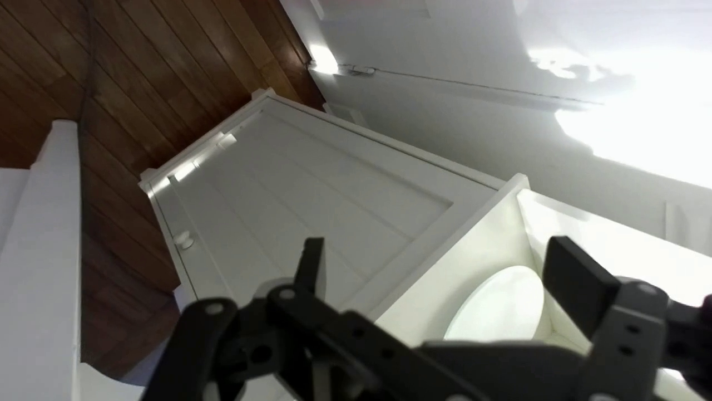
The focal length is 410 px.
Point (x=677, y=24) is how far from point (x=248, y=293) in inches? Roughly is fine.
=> Roughly 21 inches in a straight line.
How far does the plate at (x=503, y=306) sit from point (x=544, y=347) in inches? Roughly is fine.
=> It's about 16 inches.
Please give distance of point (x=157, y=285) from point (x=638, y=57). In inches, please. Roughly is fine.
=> Looks like 50 inches.
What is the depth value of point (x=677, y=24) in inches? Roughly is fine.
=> 15 inches.
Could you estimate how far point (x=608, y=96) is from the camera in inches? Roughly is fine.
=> Looks like 19 inches.
